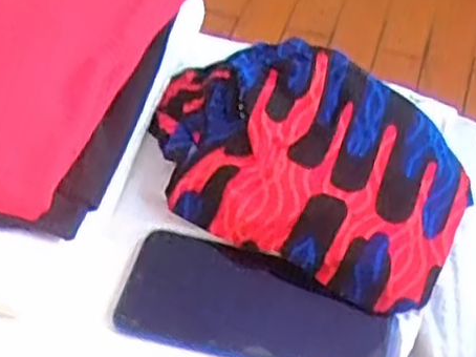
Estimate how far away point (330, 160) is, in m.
0.49
